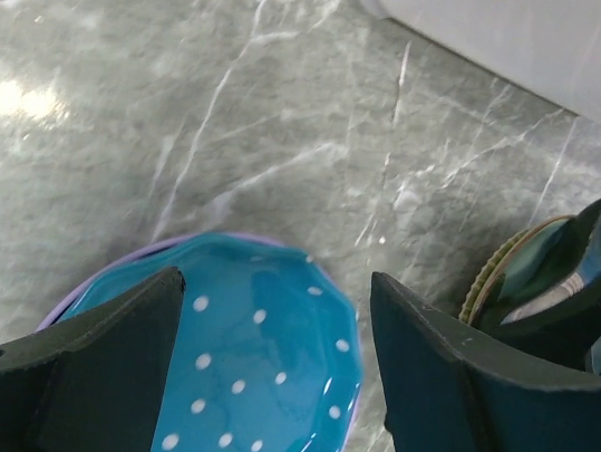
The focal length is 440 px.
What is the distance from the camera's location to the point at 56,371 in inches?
2.81

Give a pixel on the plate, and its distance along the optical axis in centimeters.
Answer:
(241,393), 24.6 centimeters

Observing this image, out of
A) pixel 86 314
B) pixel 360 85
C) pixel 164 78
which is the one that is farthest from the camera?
pixel 360 85

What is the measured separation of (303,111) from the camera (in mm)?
264

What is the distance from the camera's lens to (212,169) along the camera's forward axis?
0.242 metres

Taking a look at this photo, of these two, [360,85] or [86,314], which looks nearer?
[86,314]

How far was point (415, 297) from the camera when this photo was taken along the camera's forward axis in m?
0.115

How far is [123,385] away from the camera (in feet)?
0.324

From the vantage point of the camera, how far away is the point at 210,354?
0.754 feet

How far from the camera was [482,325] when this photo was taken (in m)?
0.282

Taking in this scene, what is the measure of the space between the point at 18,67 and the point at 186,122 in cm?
7.8

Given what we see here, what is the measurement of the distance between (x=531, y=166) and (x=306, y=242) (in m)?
0.230

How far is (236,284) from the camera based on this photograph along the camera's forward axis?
0.228 meters

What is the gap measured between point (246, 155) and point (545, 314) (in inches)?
7.38

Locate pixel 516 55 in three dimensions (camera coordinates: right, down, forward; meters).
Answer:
(0.131, -0.103, 0.265)

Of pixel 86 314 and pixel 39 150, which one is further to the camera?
pixel 39 150

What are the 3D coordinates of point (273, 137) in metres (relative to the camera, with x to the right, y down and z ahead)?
(-0.016, -0.052, 0.257)

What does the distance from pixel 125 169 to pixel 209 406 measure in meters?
0.134
